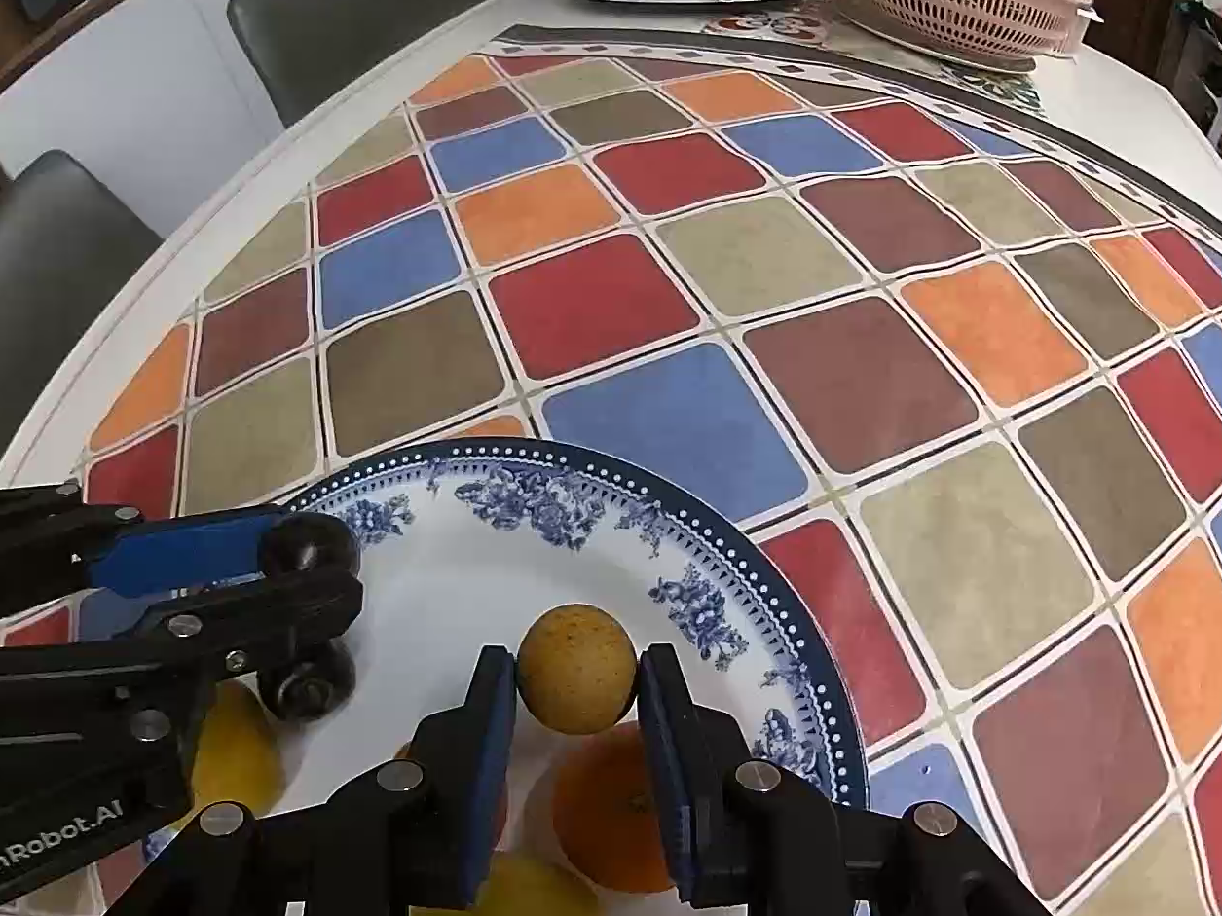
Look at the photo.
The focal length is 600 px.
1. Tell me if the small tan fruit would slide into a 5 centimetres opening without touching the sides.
Yes.
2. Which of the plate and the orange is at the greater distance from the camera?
The plate.
